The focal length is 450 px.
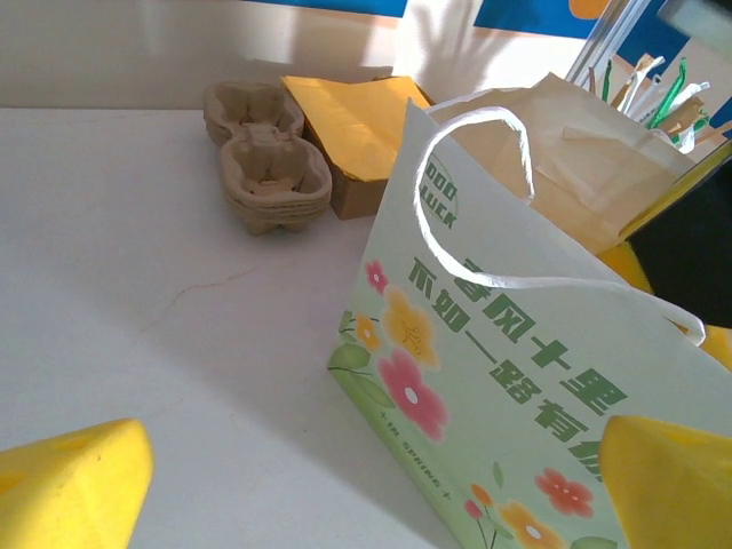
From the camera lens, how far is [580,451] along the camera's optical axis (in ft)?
0.66

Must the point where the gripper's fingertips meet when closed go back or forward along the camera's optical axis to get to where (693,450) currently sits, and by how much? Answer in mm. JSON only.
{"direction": "back", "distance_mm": 19}

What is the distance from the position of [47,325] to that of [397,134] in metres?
0.42

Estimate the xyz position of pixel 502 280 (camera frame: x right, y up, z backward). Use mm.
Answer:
(47, -2, -155)

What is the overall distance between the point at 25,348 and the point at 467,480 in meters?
0.34

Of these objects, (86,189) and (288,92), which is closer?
(86,189)

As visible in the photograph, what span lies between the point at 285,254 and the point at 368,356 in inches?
7.25

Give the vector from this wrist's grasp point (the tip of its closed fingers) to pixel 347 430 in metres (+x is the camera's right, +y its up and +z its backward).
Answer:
(-0.017, -0.093, -0.273)

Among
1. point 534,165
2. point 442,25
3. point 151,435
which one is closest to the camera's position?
point 534,165

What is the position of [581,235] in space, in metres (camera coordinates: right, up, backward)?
(0.134, 0.024, -0.279)

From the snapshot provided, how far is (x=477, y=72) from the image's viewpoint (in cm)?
75.7

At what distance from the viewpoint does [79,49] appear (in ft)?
1.69

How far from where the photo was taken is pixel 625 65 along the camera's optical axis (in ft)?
2.52

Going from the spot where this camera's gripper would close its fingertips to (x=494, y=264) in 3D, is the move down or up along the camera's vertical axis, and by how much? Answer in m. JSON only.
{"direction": "up", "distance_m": 0.039}

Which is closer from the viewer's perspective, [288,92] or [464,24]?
[288,92]

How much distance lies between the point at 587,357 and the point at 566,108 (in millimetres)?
160

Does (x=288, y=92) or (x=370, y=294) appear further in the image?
(x=288, y=92)

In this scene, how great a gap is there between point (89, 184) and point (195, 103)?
0.21 m

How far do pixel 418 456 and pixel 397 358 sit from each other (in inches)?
3.41

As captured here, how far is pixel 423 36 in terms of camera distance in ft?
2.19

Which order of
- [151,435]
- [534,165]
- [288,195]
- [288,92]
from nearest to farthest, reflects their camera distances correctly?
[534,165]
[151,435]
[288,195]
[288,92]

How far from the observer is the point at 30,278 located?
0.38 metres

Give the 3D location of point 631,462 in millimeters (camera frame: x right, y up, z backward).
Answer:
(50, -35, -84)

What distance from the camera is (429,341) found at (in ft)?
0.84

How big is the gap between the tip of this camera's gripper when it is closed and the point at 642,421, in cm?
5.2

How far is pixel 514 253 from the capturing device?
0.18 metres

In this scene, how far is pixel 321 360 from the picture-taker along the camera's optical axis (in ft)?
1.32
